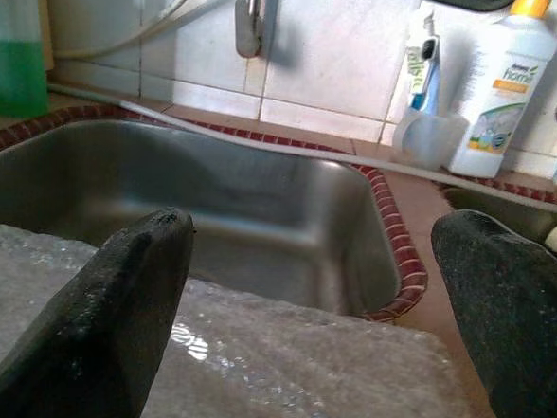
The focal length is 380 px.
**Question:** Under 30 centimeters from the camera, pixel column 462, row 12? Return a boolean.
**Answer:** False

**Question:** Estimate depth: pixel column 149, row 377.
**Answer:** 7.7 centimeters

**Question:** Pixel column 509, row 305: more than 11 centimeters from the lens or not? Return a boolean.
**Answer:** False

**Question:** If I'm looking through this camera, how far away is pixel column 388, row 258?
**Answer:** 33.3 centimeters

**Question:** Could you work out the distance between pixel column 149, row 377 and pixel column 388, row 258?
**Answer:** 28.4 centimeters

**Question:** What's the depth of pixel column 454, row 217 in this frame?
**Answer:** 9.7 centimeters

